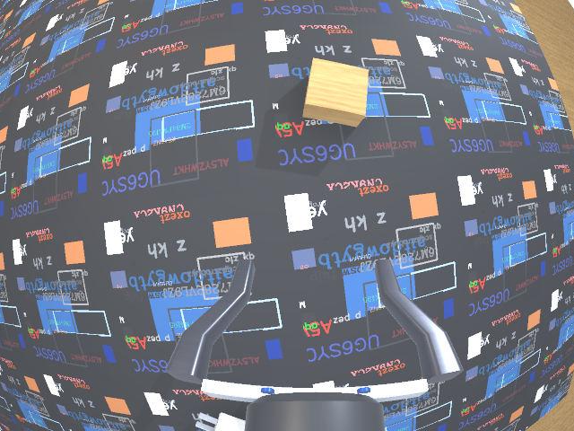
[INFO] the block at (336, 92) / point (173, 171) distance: 14.3 cm
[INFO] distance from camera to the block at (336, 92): 18.5 cm
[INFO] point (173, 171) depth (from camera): 20.2 cm
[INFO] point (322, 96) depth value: 18.4 cm
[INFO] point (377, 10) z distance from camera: 21.8 cm
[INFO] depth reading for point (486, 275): 20.6 cm
